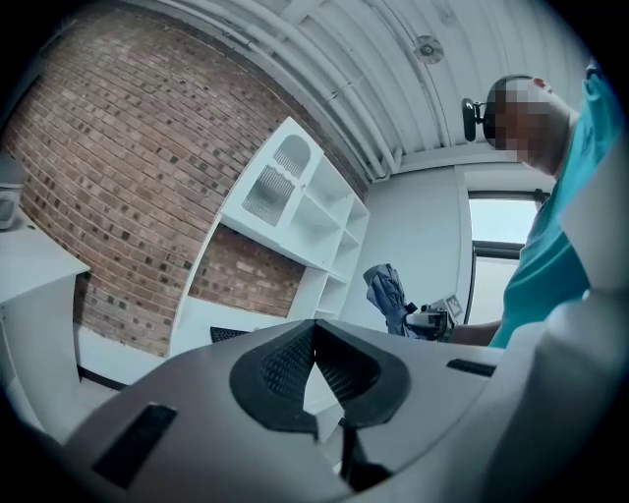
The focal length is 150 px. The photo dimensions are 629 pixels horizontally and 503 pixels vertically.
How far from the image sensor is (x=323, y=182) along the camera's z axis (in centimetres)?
108.5

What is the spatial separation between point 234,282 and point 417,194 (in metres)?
1.943

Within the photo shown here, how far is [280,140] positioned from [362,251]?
4.377 feet

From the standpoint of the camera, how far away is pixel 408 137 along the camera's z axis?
1304mm

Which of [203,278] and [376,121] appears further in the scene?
[376,121]

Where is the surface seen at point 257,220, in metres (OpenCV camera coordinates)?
(-0.242, -0.124, 0.612)

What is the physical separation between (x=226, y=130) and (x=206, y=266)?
2.841 feet

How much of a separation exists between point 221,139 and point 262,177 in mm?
493

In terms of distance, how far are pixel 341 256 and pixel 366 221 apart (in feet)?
1.297

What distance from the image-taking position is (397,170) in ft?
4.580

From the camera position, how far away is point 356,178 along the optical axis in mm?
1696

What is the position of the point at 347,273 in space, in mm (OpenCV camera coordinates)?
(269, 198, 1179)

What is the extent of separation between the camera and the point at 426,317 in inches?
10.29

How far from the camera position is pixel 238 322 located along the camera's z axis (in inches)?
28.65

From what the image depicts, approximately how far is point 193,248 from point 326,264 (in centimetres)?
81.4

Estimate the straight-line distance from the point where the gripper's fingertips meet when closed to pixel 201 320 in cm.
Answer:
77.4

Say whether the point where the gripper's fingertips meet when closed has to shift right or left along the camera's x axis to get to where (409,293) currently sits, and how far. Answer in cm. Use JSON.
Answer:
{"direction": "right", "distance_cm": 81.3}

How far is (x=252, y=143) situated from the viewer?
0.845m

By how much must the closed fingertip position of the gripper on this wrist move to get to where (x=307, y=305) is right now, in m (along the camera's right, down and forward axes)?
(-0.056, 0.325, 0.858)

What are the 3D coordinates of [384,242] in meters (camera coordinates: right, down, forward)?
(0.743, -0.075, 1.478)

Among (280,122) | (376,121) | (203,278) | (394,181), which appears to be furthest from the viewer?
(394,181)

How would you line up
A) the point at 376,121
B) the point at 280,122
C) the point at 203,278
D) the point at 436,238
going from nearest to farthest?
the point at 203,278
the point at 280,122
the point at 436,238
the point at 376,121

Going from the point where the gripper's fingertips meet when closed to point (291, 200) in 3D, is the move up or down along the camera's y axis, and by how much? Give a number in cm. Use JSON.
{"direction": "up", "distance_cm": 29.5}

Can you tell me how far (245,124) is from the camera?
78.7 cm

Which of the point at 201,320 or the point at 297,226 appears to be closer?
the point at 201,320

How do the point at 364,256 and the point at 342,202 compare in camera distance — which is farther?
the point at 364,256

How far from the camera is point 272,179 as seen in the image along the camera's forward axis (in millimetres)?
663
